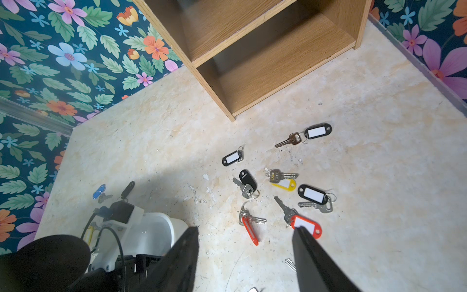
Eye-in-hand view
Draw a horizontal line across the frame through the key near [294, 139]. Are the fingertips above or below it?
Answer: The fingertips appear below the key near [294, 139] in the frame.
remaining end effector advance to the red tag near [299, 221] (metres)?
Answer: The red tag near [299, 221] is 0.126 m ahead.
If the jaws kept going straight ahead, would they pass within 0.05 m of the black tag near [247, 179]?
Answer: Nope
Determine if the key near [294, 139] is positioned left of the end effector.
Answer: Nope
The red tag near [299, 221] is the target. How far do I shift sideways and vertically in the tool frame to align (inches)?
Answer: To center the red tag near [299, 221] on the tool axis, the gripper moves 3.7 in right and 5.6 in down.
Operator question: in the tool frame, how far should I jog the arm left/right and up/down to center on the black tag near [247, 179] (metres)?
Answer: The gripper should go 0.012 m right and 0.123 m down.
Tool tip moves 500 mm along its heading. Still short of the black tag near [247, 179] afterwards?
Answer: Nope
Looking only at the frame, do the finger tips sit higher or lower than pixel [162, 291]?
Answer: In the frame, the finger tips appear higher than pixel [162, 291].
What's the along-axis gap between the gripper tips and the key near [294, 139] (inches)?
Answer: Around 9.2 in to go.
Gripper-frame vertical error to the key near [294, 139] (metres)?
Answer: In the gripper's frame, the vertical correction needed to align with the key near [294, 139] is 0.053 m down.
